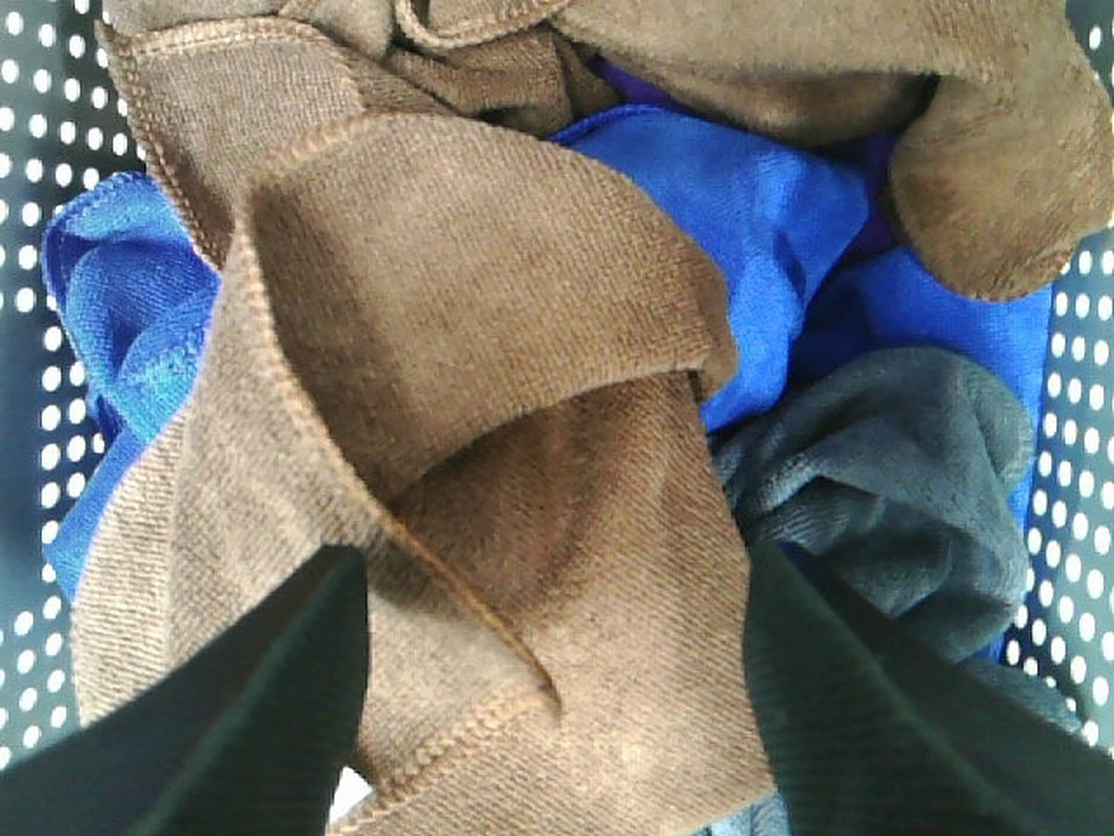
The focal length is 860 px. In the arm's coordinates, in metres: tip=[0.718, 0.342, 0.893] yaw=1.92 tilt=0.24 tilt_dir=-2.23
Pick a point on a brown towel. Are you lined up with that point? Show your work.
Brown towel: pixel (472, 438)
Spot straight below the gripper: (576, 524)
Offset right in the image ≈ -0.017 m
Offset up in the image ≈ 0.018 m
Image right, in the arm's axes = (cos(yaw), sin(yaw)) = (cos(1.92), sin(1.92)) = (-0.342, 0.940)
Image up, in the arm's axes = (-sin(yaw), cos(yaw)) = (-0.940, -0.342)
Move = offset right × image right + offset up × image up = -0.017 × (-0.342, 0.940) + 0.018 × (-0.940, -0.342) = (-0.011, -0.022) m
Target = tip + move = (0.718, 0.342) + (-0.011, -0.022) = (0.707, 0.320) m
Length of the move = √((-0.011)² + (-0.022)²) = 0.025 m
Lined up (within 0.02 m)? 0.025 ≥ 0.02, so no
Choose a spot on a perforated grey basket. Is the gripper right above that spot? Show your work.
Perforated grey basket: pixel (44, 141)
Spot straight below the gripper: (576, 524)
Offset right in the image ≈ -0.131 m
Offset up in the image ≈ 0.071 m
Image right, in the arm's axes = (cos(yaw), sin(yaw)) = (cos(1.92), sin(1.92)) = (-0.342, 0.940)
Image up, in the arm's axes = (-sin(yaw), cos(yaw)) = (-0.940, -0.342)
Move = offset right × image right + offset up × image up = -0.131 × (-0.342, 0.940) + 0.071 × (-0.940, -0.342) = (-0.022, -0.147) m
Target = tip + move = (0.718, 0.342) + (-0.022, -0.147) = (0.696, 0.195) m
Length of the move = √((-0.022)² + (-0.147)²) = 0.149 m
Lined up (within 0.02 m)? 0.149 ≥ 0.02, so no
